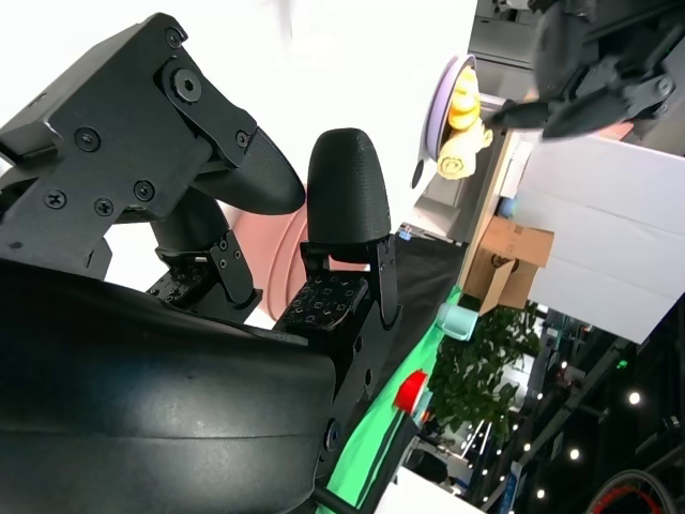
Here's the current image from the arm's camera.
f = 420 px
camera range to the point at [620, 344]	12.1ft
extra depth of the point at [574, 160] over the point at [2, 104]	4.8ft
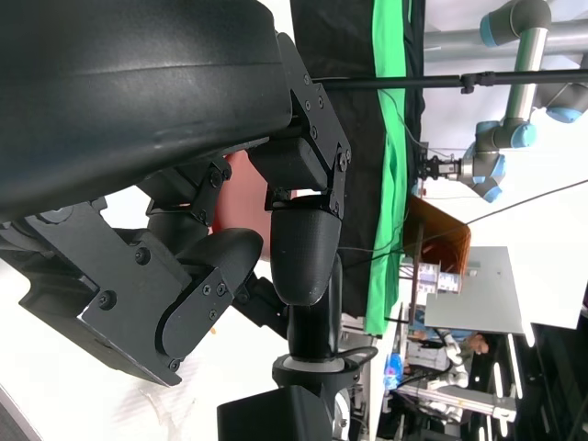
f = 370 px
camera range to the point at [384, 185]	3.1ft
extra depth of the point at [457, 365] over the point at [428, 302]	3.5ft
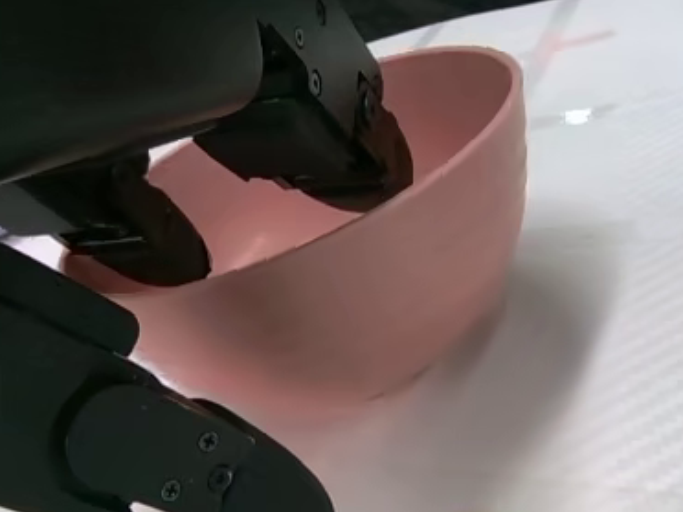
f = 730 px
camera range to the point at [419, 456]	0.5ft
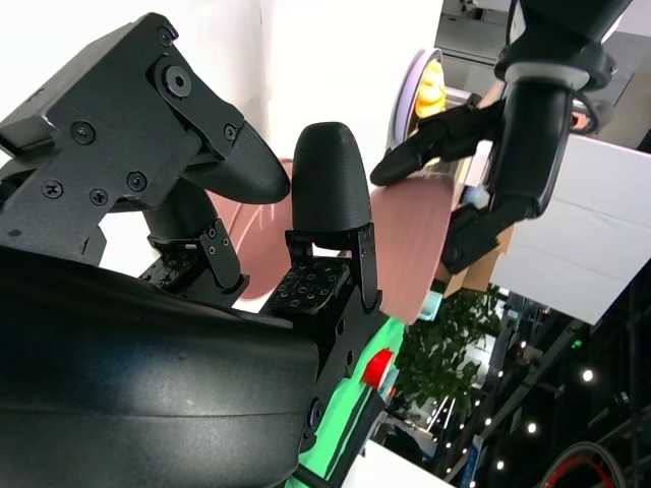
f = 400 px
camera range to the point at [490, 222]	0.9ft
